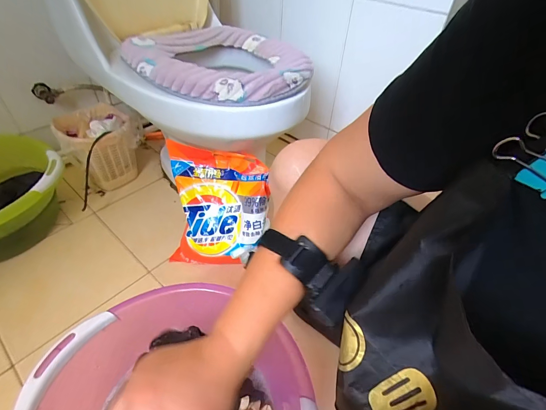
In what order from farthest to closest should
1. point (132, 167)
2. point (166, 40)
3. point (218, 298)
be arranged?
point (132, 167)
point (166, 40)
point (218, 298)

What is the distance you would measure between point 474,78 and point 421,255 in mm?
145

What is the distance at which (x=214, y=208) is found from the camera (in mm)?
750

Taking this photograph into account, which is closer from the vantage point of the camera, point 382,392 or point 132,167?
point 382,392

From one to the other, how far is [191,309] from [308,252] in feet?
1.234

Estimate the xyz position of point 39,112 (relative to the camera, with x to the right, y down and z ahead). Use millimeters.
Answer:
(-807, -318, 1060)

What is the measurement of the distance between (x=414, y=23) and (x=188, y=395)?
101.7 centimetres

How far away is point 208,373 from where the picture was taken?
0.242 metres

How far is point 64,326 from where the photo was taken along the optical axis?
0.682 m

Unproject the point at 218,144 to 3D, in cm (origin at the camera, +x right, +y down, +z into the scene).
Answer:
(-12.4, -13.9, 69.3)

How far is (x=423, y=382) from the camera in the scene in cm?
22.0

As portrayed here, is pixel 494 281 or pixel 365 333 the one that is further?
pixel 365 333

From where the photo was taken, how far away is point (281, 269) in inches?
11.14

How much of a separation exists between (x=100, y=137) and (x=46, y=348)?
21.23 inches

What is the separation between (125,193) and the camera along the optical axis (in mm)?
1008

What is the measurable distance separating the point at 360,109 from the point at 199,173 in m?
0.686

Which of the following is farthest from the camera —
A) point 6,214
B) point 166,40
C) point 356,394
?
point 166,40

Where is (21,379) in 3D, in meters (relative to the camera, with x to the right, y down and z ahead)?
(-0.496, 0.343, 0.609)

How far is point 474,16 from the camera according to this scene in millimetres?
193

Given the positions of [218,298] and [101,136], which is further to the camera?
[101,136]

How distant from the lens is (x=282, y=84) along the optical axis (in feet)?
1.941

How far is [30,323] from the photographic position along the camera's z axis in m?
0.682

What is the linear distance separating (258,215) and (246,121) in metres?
0.221
